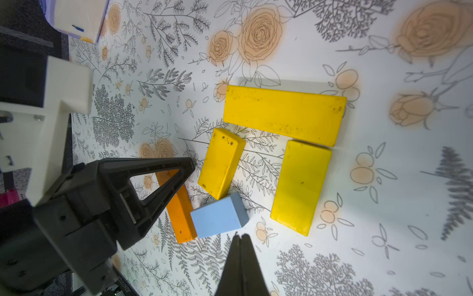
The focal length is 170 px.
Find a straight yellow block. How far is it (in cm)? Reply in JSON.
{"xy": [300, 187], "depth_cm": 11.9}
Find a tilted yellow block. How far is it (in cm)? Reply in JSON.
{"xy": [220, 162], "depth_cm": 15.5}
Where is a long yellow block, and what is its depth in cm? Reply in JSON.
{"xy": [284, 115], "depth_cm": 12.1}
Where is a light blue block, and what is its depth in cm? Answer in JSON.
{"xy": [218, 215], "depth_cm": 16.1}
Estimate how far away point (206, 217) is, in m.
0.170
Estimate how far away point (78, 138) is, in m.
0.375
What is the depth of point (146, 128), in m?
0.236
